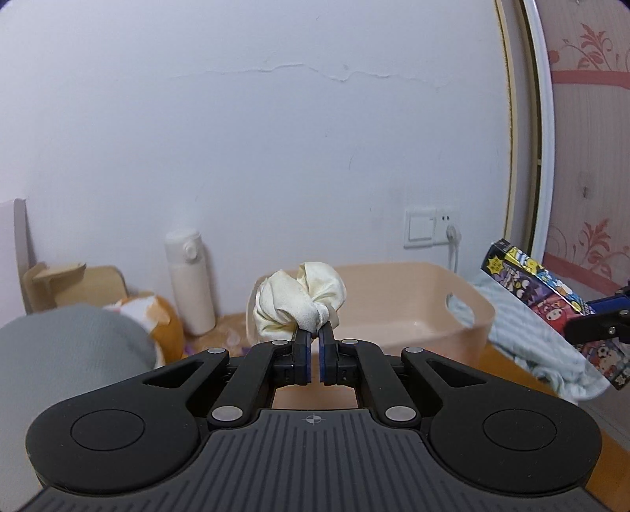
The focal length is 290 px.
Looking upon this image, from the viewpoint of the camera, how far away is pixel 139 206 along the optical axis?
440 millimetres

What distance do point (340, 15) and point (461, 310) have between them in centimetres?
59.1

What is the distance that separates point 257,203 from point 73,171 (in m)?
0.358

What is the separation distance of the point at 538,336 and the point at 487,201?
41.7cm

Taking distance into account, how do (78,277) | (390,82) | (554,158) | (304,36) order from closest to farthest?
(78,277) < (304,36) < (390,82) < (554,158)

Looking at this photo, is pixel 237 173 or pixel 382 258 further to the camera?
pixel 382 258

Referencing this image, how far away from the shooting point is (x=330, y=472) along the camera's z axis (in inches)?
1.70

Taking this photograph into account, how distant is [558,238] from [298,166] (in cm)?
70.7

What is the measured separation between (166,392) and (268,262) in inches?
19.35

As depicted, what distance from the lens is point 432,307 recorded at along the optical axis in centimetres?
46.7

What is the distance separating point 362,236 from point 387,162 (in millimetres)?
164

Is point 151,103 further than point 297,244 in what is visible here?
No

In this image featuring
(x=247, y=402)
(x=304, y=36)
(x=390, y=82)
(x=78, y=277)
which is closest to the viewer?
(x=247, y=402)

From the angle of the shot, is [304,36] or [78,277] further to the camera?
[304,36]

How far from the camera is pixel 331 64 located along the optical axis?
466 mm

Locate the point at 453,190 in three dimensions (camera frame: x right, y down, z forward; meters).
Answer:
(0.336, -0.165, 0.646)

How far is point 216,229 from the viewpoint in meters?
0.501

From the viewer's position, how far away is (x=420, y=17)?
475 mm

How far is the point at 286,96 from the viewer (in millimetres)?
464

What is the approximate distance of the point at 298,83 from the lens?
1.514ft

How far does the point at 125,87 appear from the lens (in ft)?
1.190

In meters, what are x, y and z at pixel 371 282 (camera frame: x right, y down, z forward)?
(0.091, 0.039, 0.469)

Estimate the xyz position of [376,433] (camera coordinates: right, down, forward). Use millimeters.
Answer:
(13, 37, 54)
